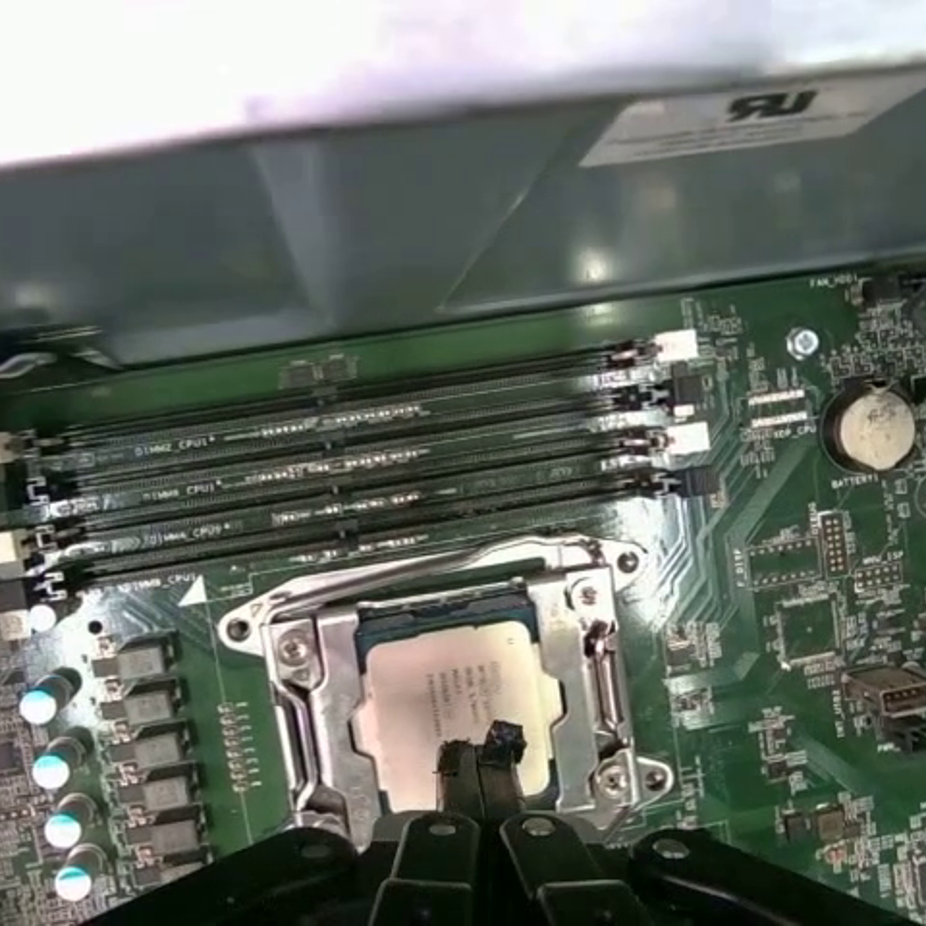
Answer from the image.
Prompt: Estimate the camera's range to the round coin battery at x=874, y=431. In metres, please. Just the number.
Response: 0.188

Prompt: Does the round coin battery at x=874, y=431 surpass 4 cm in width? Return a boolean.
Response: False

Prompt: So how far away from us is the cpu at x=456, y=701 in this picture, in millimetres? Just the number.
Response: 178

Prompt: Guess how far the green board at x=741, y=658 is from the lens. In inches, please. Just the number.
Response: 7.6

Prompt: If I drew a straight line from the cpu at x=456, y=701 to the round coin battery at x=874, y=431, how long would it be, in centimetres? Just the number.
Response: 12.2

